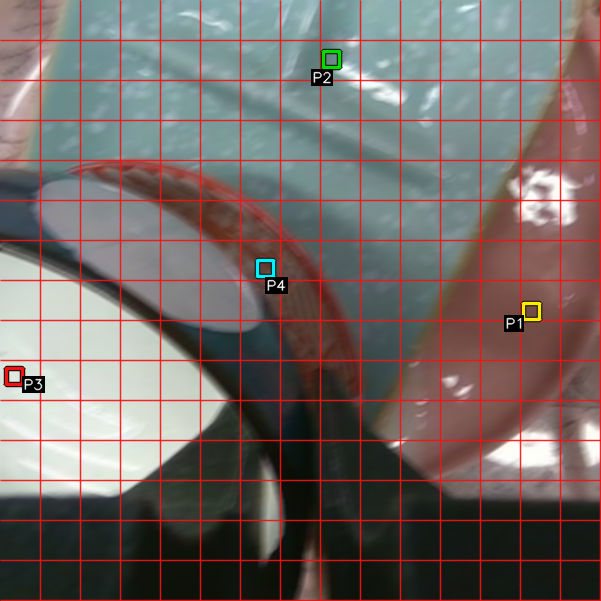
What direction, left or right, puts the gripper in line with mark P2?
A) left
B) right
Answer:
B
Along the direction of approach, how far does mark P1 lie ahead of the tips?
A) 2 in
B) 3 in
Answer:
A
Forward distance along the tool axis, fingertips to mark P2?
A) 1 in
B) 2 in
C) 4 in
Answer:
C
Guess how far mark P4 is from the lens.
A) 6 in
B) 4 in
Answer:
A
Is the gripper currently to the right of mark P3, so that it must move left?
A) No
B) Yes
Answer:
B
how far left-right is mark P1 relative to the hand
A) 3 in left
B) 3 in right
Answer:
B
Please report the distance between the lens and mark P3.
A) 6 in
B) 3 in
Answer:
A
